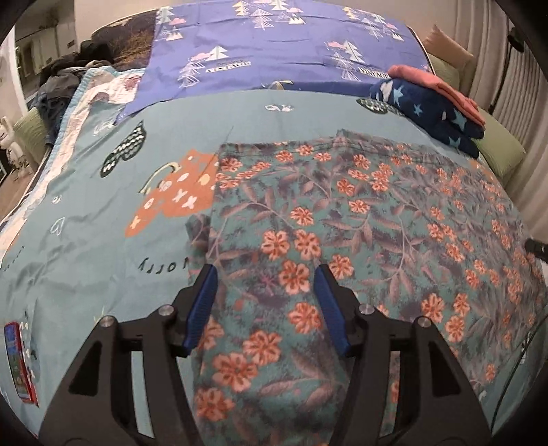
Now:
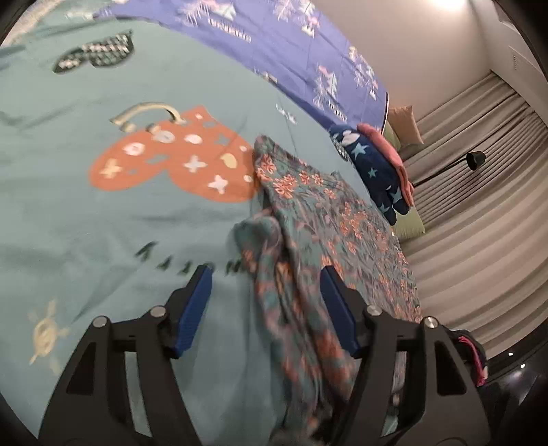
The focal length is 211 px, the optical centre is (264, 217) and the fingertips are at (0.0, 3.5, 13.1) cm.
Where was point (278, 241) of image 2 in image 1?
[201, 230]
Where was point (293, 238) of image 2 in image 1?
[213, 227]
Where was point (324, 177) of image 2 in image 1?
[315, 143]
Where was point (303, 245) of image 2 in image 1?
[232, 229]
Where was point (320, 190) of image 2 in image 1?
[307, 159]
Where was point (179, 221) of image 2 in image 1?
[161, 239]
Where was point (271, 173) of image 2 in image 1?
[234, 171]
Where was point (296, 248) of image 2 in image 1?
[215, 236]
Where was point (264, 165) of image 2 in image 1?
[226, 168]
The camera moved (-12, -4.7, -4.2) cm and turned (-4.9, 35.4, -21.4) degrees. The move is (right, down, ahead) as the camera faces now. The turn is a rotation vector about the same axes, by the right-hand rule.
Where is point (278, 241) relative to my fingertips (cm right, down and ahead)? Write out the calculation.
Match in image 1: (201, 230)
Lens distortion: small
Without the rotation = (201, 230) rotated by (4.9, -35.4, 21.4) degrees = (1, 142)
Disparity in x = 1 - 278 = -277 px
Pixels from centre = 1 - 264 = -263 px
Depth = (focal length * move right - pixels from centre * move ahead) / disparity = (211 * (-12) - (-263) * (-4.2)) / (-277) = (-2532 - 1104.6) / (-277) = -3636.6 / (-277) = 13.1 cm
Right of the camera = (x - centre x) * depth / focal length = (278 - 264) * 13.1 / 211 = 0.9 cm
Down from the camera = (y - centre y) * depth / focal length = (241 - 217) * 13.1 / 211 = 1.5 cm
Offset = (right, down, depth) - fingertips = (0.9, 1.5, 13.1) - (0.0, 3.5, 13.1) = (0.9, -2.0, 0.0) cm
Would the fingertips close on that exact spot? no
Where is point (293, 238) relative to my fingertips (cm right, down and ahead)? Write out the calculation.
Match in image 1: (213, 227)
Lens distortion: small
Without the rotation = (213, 227) rotated by (4.9, -35.4, 21.4) degrees = (29, 148)
Disparity in x = 29 - 293 = -264 px
Pixels from centre = 29 - 264 = -235 px
Depth = (focal length * move right - pixels from centre * move ahead) / disparity = (211 * (-12) - (-235) * (-4.2)) / (-264) = (-2532 - 987) / (-264) = -3519 / (-264) = 13.3 cm
Right of the camera = (x - centre x) * depth / focal length = (293 - 264) * 13.3 / 211 = 1.8 cm
Down from the camera = (y - centre y) * depth / focal length = (238 - 217) * 13.3 / 211 = 1.3 cm
Offset = (right, down, depth) - fingertips = (1.8, 1.3, 13.3) - (0.0, 3.5, 13.1) = (1.8, -2.2, 0.2) cm
Would the fingertips close on that exact spot? no
